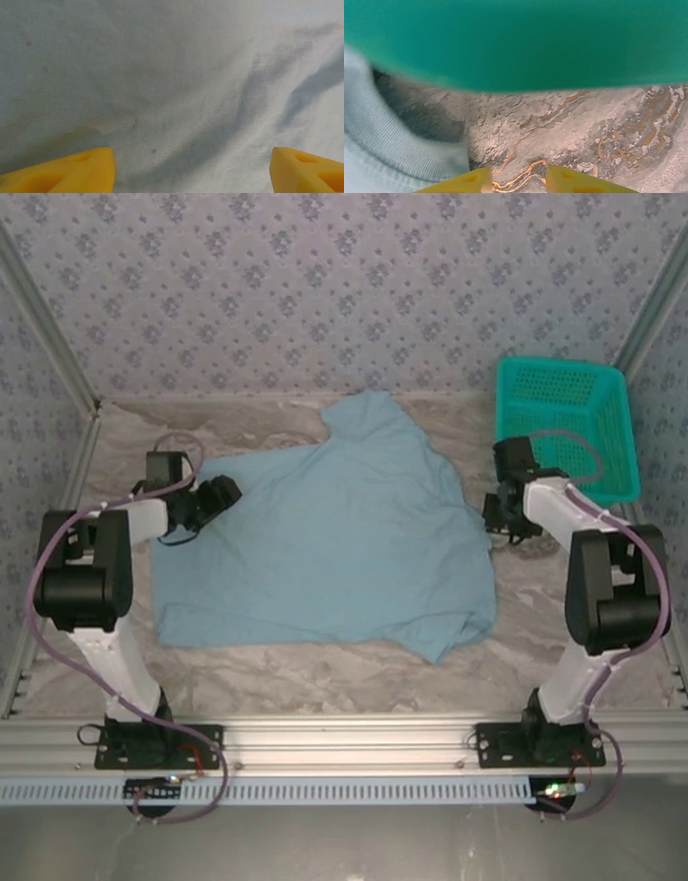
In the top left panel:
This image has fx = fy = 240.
1. How far should the end effector advance along its axis to be level with the inside-out t-shirt at (173,35), in centimetres?
4.0
2. What's the left-right and up-down distance between where the gripper is pointing and the inside-out t-shirt at (173,35), in centimetres? Positive means right and up.
(-0.9, +3.9)
